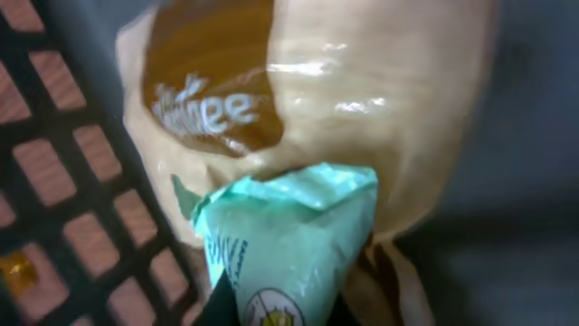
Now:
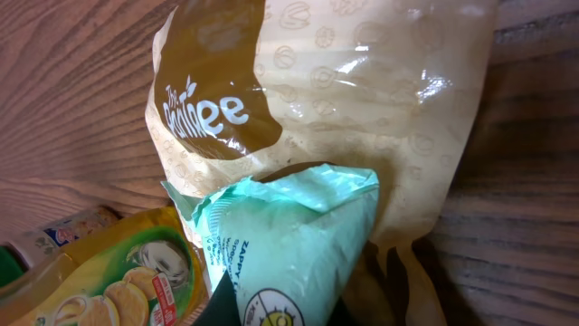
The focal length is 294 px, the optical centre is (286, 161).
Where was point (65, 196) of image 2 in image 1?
out of view
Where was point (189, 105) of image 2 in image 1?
moved
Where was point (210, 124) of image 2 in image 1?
moved
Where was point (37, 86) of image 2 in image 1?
out of view
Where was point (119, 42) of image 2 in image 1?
out of view
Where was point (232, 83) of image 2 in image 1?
moved
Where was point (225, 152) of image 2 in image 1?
moved
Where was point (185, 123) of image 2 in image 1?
moved
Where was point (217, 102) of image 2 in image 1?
moved
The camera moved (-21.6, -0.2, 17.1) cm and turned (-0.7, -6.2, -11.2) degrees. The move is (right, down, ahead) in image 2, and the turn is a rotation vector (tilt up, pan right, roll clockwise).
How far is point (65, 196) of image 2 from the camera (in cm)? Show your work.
Match in image 1: out of view, so can't triangulate
Estimated depth ≈ 26.0 cm
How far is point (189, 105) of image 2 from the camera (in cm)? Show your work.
Match in image 1: it moved, so can't triangulate
Estimated depth ≈ 11.1 cm
